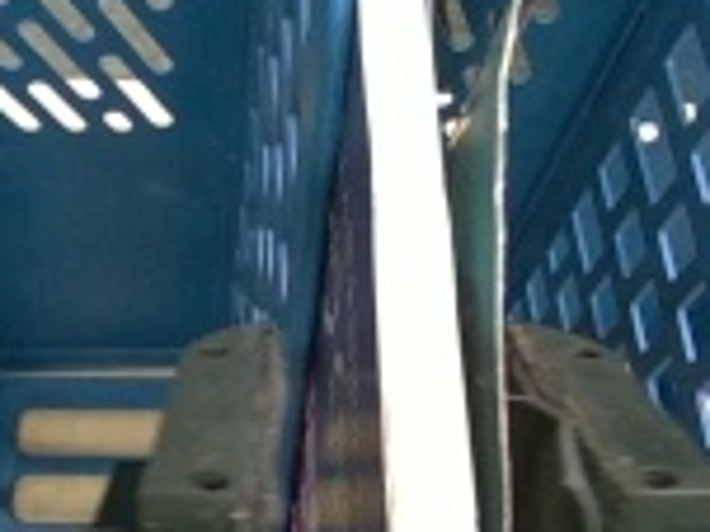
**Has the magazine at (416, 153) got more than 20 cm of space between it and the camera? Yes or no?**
No

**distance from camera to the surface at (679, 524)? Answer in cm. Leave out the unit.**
7.6

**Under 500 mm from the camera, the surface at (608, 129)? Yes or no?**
Yes

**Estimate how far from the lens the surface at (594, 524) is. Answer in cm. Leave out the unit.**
7.8

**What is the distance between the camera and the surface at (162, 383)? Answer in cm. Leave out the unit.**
36.0

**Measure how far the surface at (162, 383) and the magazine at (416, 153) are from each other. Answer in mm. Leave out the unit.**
296

